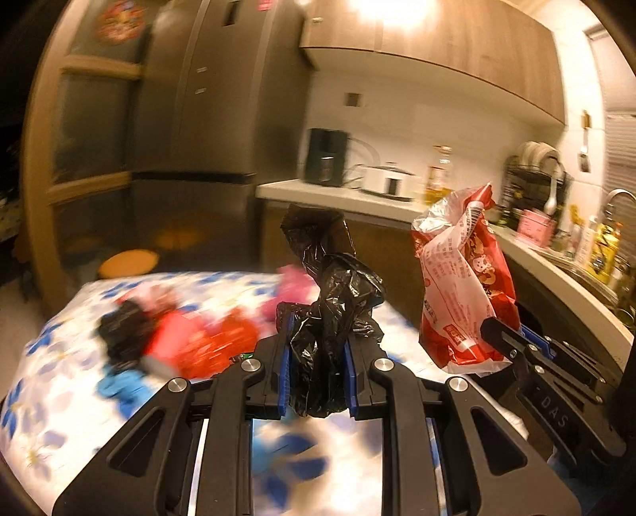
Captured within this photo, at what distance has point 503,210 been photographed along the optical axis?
104.0 cm

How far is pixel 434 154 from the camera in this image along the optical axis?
1097 millimetres

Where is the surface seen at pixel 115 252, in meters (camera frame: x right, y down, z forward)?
(-1.123, -0.041, 1.035)

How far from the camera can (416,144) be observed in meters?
1.250

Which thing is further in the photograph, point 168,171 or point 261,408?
point 168,171

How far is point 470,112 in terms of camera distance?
109.1 centimetres

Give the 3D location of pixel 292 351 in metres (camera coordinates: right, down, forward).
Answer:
(-0.010, 0.038, 0.096)

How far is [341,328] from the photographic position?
3.99 inches

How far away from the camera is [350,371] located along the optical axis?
3.06 inches

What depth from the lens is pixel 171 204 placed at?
36.40 inches

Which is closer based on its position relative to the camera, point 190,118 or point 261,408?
point 261,408

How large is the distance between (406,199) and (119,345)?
3.911 ft

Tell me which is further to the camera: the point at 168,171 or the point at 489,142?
the point at 489,142

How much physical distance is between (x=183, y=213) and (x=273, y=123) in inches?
21.43

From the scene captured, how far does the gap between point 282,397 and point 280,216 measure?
0.959 metres

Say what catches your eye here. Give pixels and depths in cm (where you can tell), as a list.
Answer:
- tall fridge [223, 99]: 72.3 cm
- red cup [191, 345]: 26.4 cm
- pink bag [294, 282]: 35.6 cm
- crumpled black plastic bag [332, 302]: 10.9 cm
- flowered table [60, 397]

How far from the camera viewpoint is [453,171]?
1.092 m

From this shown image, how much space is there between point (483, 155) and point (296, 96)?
1.165 meters
